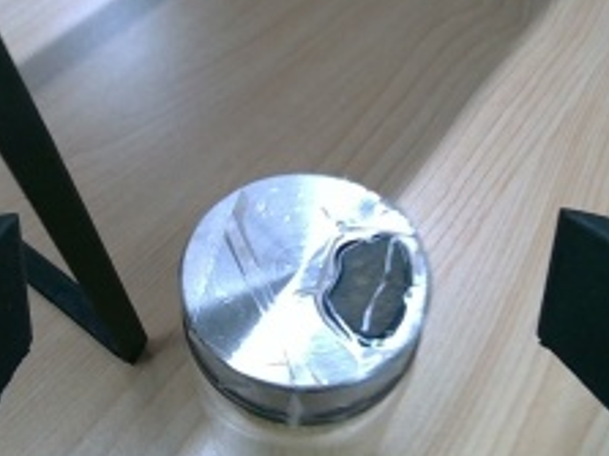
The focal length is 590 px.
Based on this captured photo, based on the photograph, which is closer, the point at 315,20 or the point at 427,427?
the point at 427,427

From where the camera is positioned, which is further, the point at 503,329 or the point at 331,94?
the point at 331,94

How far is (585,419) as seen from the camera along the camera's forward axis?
0.778 feet

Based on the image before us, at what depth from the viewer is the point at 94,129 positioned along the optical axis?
31.1 cm

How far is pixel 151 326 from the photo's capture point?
0.800 ft

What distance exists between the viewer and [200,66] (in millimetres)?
347

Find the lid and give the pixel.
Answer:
(304, 279)

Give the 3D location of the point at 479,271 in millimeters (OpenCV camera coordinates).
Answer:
(75, 19, 272)

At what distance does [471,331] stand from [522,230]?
0.06 m

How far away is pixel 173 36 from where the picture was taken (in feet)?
1.19

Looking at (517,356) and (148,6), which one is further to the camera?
(148,6)

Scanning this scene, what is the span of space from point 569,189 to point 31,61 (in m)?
0.31

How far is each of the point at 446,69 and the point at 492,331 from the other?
0.551ft

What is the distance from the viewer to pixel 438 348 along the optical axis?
9.80 inches

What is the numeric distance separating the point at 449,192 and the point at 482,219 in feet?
0.07

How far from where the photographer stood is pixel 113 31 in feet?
1.18

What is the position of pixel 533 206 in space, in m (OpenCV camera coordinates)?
(0.107, -0.011, 0.297)

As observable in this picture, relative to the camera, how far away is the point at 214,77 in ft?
1.12
